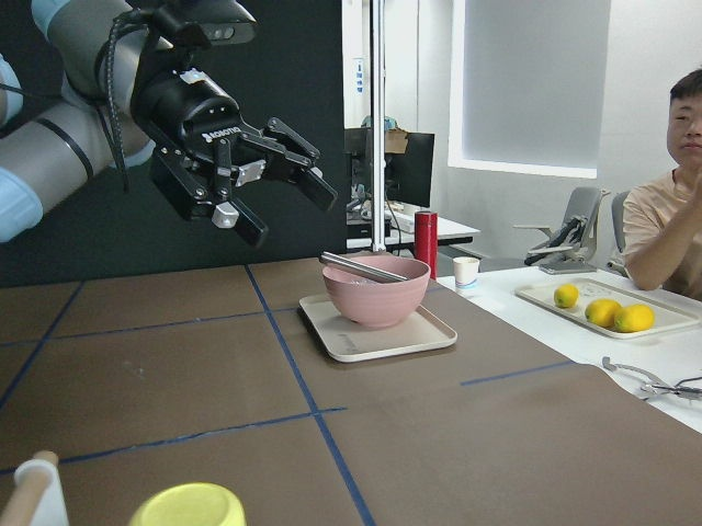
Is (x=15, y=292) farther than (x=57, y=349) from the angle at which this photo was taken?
Yes

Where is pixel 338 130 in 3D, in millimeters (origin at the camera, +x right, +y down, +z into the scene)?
(-39, -360, 1400)

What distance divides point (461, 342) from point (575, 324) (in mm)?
442

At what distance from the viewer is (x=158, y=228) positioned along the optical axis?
129.6cm

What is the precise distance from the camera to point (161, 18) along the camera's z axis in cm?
37.4

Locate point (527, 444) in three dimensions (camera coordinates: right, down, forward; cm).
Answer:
(19.5, 20.4, 56.5)

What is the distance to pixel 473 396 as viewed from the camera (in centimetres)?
66.9

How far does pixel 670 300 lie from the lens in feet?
4.224

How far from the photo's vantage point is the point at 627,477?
19.95 inches

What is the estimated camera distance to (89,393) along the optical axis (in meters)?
0.701

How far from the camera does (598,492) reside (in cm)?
48.7

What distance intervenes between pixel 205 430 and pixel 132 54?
42.0 centimetres

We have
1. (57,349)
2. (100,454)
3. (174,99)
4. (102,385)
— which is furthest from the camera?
(57,349)

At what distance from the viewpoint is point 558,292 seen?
1.269 metres

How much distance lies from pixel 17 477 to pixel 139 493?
27.3 centimetres

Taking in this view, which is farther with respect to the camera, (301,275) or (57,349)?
(301,275)

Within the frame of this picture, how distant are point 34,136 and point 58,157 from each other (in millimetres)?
27

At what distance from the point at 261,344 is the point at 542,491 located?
499 millimetres

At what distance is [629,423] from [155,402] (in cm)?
59.4

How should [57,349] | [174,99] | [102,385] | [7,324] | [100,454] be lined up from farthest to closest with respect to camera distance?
1. [7,324]
2. [57,349]
3. [102,385]
4. [100,454]
5. [174,99]

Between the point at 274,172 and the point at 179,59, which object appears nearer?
the point at 179,59

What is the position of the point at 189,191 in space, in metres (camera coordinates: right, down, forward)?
(-0.127, -0.055, 0.394)

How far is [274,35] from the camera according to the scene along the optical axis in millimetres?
1290
